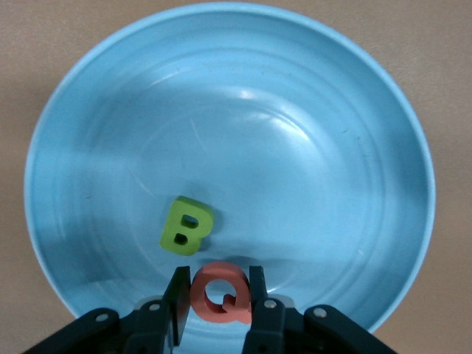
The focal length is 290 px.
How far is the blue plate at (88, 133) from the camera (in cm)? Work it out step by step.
Actual span ≈ 18.3 cm
Opposite edges: (28, 152), (434, 174)
Span in the image = √((434 − 28)² + (174 − 152)²) = 407 px
Depth = focal length × actual span / span in the image = 290 × 18.3 / 407 = 13.0 cm
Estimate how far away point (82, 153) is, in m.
0.142
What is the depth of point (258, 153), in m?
0.150
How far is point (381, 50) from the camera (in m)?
0.140
